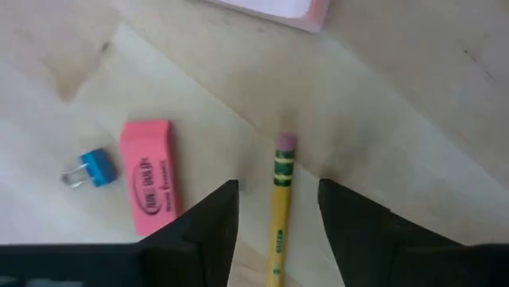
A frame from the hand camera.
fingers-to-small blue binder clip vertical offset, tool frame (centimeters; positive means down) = -0.8
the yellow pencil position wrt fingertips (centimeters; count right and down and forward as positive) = [0.0, 0.8, -0.7]
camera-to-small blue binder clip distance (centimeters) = 11.0
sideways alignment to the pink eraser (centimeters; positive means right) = -5.5
